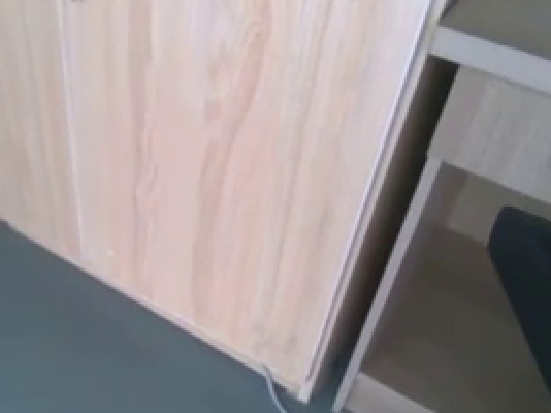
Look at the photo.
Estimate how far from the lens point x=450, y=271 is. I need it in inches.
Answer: 48.5 in
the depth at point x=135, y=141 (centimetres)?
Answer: 92.6 cm
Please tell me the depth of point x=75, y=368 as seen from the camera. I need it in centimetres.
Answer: 109.6 cm
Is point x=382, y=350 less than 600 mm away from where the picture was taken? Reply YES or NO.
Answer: NO
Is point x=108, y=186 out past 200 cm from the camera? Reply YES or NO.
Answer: NO
